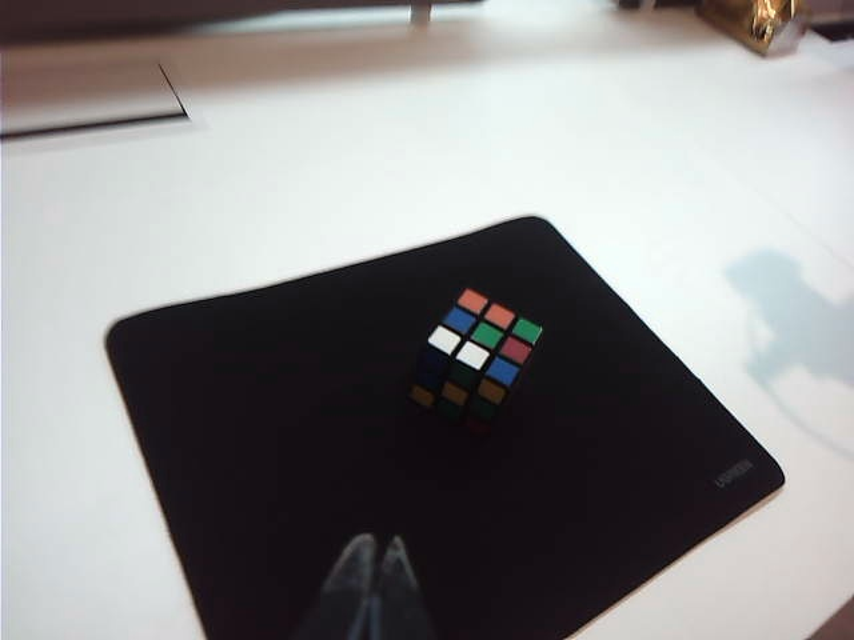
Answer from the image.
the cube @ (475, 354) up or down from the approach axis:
down
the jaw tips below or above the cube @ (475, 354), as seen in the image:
below
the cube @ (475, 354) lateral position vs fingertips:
right 2.9 centimeters
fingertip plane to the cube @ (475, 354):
23.6 centimeters
